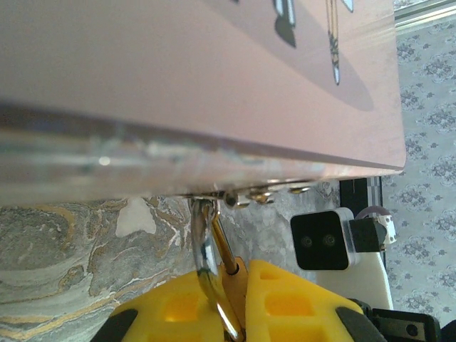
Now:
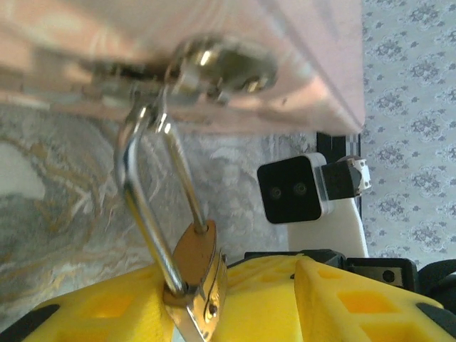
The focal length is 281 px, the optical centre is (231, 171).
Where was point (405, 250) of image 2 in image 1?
[434, 295]
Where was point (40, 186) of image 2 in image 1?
[153, 225]
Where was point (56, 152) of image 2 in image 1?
[163, 202]
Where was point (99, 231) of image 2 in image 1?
[183, 259]
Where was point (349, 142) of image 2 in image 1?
[370, 186]
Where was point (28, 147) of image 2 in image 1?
[149, 199]
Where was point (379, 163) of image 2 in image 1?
[401, 205]
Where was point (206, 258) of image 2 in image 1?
moved
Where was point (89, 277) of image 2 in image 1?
hidden
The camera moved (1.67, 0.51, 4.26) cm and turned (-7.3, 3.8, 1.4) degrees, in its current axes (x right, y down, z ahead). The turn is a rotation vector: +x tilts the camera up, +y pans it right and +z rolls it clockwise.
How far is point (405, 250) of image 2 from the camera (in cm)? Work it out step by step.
Match in image 1: (434, 295)
Lens distortion: small
With the camera's turn undone = (434, 295) rotated by (7.3, -3.8, -1.4) degrees = (401, 246)
Shift in x = 401 - 405 = -4 px, too small to triangulate
Depth ~ 58.6 cm
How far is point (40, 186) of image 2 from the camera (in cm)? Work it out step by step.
Match in image 1: (153, 225)
Lens distortion: small
With the camera's turn undone = (153, 225) rotated by (7.3, -3.8, -1.4) degrees = (135, 191)
Shift in x = 135 - 40 = 95 px
Pixels from centre = 135 - 231 = -96 px
Depth = (focal length * move right - pixels from centre * move ahead) / shift = (281 * 1.67 - (-96) * 4.26) / 95 = (469.27 - (-408.96)) / 95 = 878.23 / 95 = 9.2 cm
